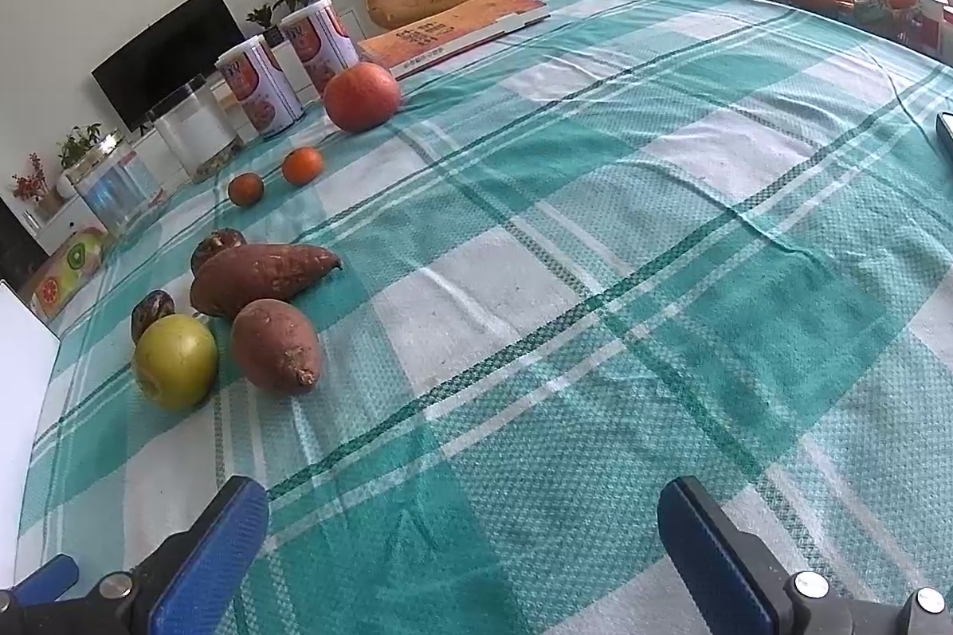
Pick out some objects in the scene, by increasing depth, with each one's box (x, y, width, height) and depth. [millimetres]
sweet potato: [231, 299, 92, 96]; 195 mm
green apple: [132, 314, 86, 96]; 219 mm
sweet potato: [190, 244, 151, 75]; 250 mm
sweet potato: [190, 228, 55, 48]; 312 mm
small orange fruit: [281, 147, 43, 39]; 365 mm
large red fruit: [323, 62, 79, 71]; 378 mm
small orange fruit: [228, 172, 37, 35]; 380 mm
cylindrical snack canister: [216, 35, 88, 104]; 452 mm
clear glass jar: [65, 133, 94, 104]; 457 mm
clear glass jar: [150, 76, 90, 105]; 470 mm

